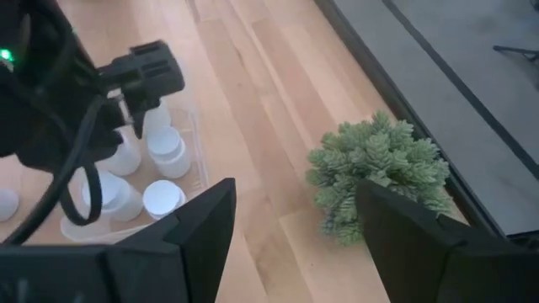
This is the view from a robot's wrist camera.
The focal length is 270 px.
Q: Which way should the end effector shift to line up with the white bottle seen at (167, 148), left or right?
A: Left
Q: Say whether the green spiky plant seen at (373, 151) is left of the gripper. (yes/no)
A: No
Q: How far should the end effector advance along its axis to be level with the green spiky plant seen at (373, 151)? A rough figure will do.
A: 0.13 meters
Q: How far forward of the tool tip is the white bottle seen at (167, 148), along the tool axis? A rough figure will do.
A: 0.19 meters
